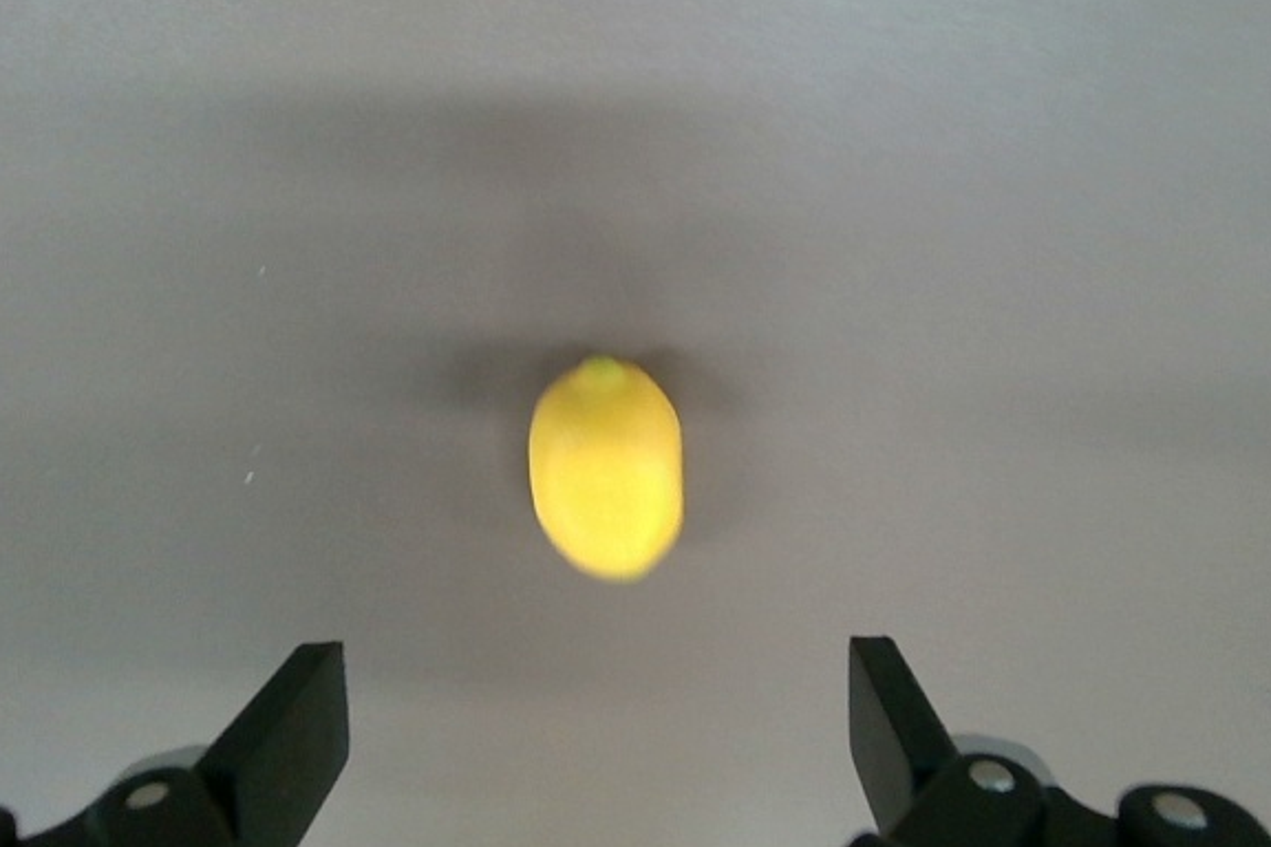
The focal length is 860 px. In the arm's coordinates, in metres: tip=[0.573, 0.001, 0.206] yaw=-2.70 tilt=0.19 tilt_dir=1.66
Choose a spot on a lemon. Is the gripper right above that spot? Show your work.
Lemon: pixel (607, 437)
Spot straight below the gripper: (656, 343)
Offset right in the picture ≈ -0.015 m
Offset up in the picture ≈ -0.023 m
Picture right, in the arm's axes = (cos(yaw), sin(yaw)) = (cos(-2.70), sin(-2.70)) = (-0.904, -0.427)
Picture up, in the arm's axes = (-sin(yaw), cos(yaw)) = (0.427, -0.904)
Move = offset right · picture right + offset up · picture up = -0.015 · (-0.904, -0.427) + (-0.023) · (0.427, -0.904) = (0.004, 0.027) m
Target = tip + move = (0.573, 0.001) + (0.004, 0.027) = (0.577, 0.028) m
Distance to move = √(0.004² + 0.027²) = 0.027 m
Lined up (within 0.02 m)? 0.027 ≥ 0.02, so no
